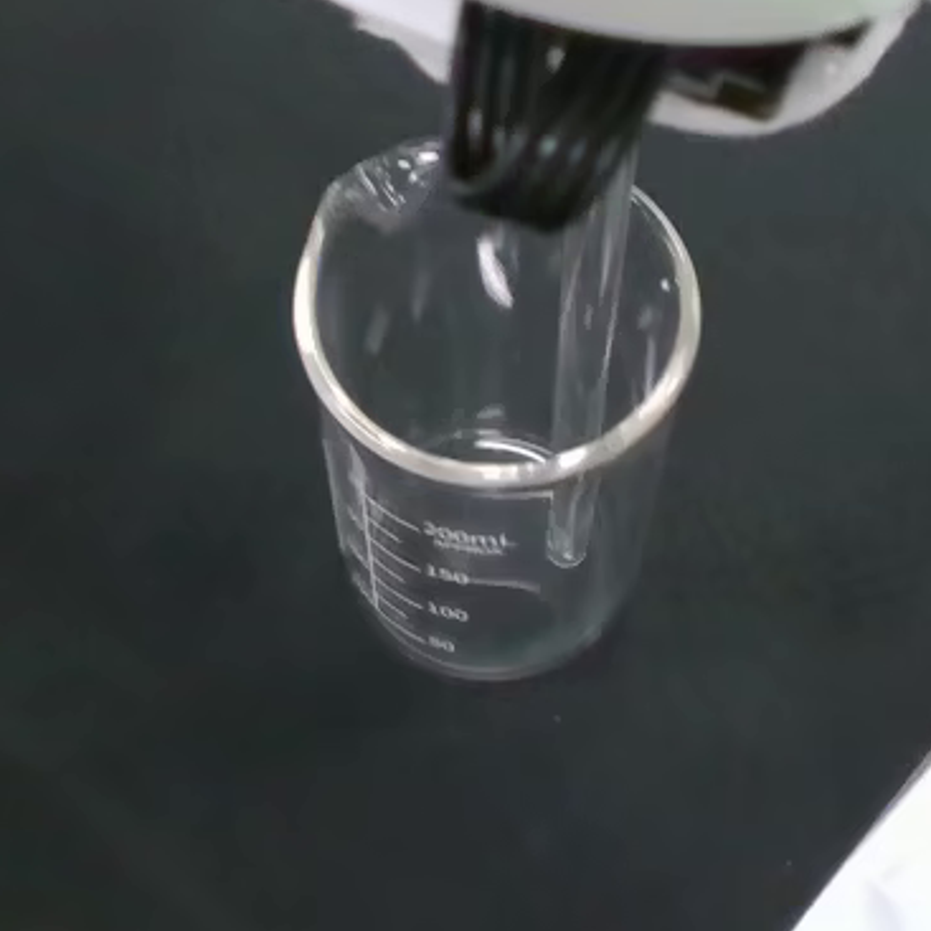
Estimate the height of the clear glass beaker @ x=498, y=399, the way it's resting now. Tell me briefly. It's 98mm tall.
